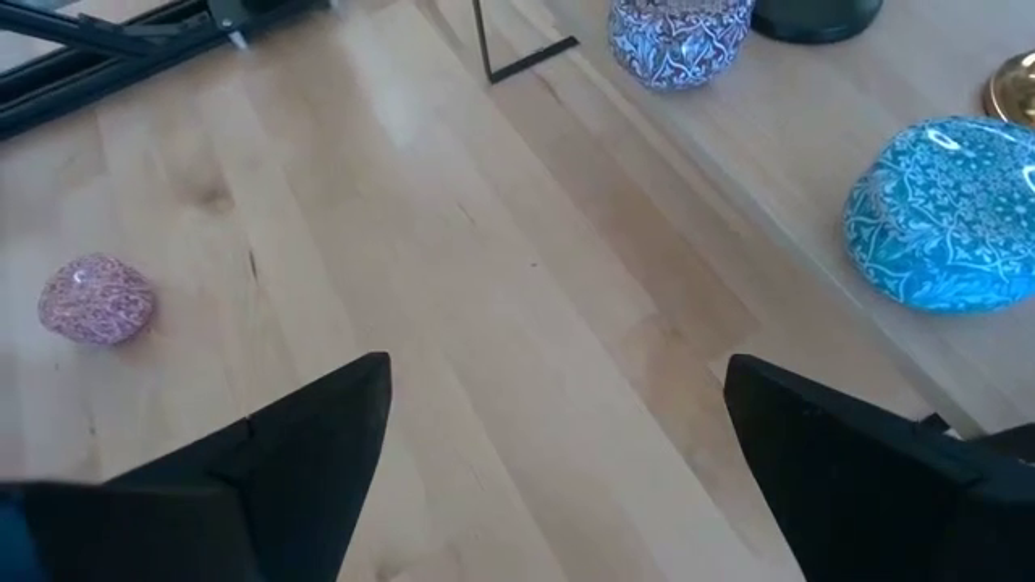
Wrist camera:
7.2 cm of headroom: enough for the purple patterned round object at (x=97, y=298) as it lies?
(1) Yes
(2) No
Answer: (1) Yes
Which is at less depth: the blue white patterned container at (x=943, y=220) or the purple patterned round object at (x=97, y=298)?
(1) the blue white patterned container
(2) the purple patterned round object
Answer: (1) the blue white patterned container
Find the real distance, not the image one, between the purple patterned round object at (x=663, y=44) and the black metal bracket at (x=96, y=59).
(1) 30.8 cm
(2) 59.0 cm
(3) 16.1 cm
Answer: (2) 59.0 cm
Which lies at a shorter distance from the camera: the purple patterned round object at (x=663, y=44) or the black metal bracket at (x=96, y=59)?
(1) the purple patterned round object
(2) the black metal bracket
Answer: (1) the purple patterned round object
